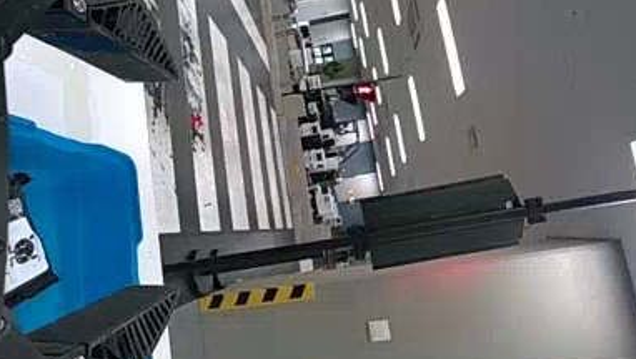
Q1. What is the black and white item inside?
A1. It is inside a blue container.

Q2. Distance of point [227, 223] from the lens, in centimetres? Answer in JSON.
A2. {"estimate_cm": 326}

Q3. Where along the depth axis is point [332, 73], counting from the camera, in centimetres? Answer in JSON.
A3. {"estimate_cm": 771}

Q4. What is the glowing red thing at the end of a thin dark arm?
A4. It is a traffic light showing red.

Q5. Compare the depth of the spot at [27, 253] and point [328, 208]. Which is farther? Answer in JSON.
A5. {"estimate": "point [328, 208]"}

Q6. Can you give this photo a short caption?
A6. Sideways robot gripper view of a mock street indoors

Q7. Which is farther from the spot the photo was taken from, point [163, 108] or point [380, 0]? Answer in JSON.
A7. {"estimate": "point [380, 0]"}

